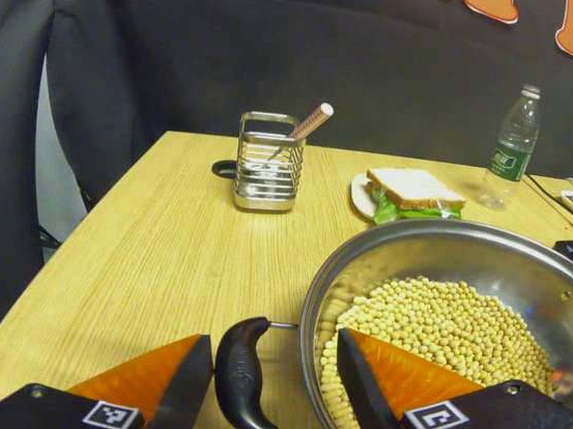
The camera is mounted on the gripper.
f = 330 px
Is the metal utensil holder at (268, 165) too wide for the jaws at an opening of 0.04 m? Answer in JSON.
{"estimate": true}

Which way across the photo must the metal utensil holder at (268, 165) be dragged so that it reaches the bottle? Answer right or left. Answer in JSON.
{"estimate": "right"}

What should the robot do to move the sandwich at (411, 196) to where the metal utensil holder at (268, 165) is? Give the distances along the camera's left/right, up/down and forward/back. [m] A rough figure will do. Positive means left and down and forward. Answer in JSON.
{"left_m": 0.17, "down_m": -0.04, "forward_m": 0.00}

